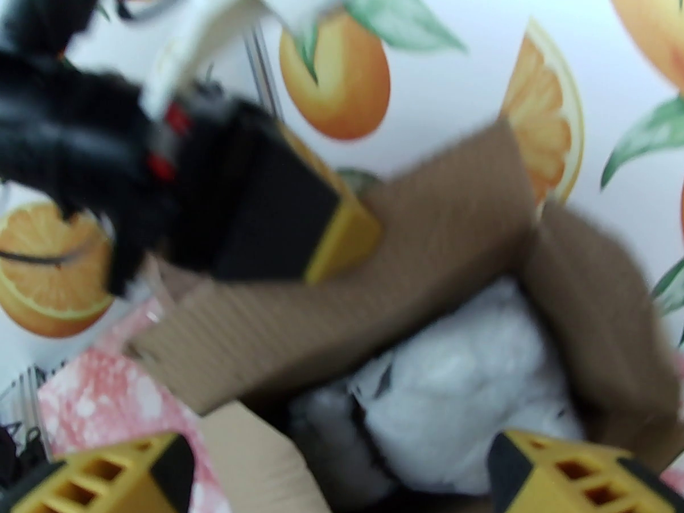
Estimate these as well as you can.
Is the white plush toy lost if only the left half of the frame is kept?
yes
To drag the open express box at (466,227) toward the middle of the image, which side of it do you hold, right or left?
left
